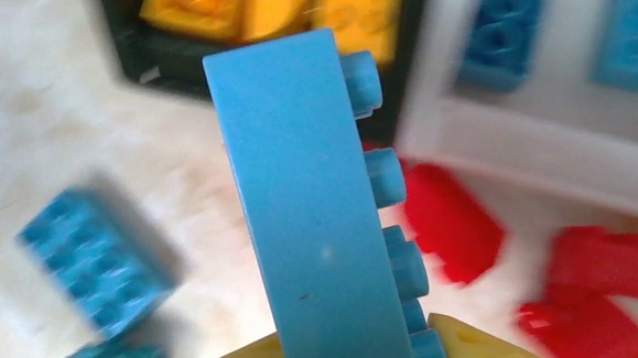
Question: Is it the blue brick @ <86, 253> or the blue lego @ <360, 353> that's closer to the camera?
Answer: The closer one is the blue lego.

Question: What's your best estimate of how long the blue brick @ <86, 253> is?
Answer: About 63mm, I think.

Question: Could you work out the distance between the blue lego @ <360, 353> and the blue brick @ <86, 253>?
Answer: Approximately 164mm.

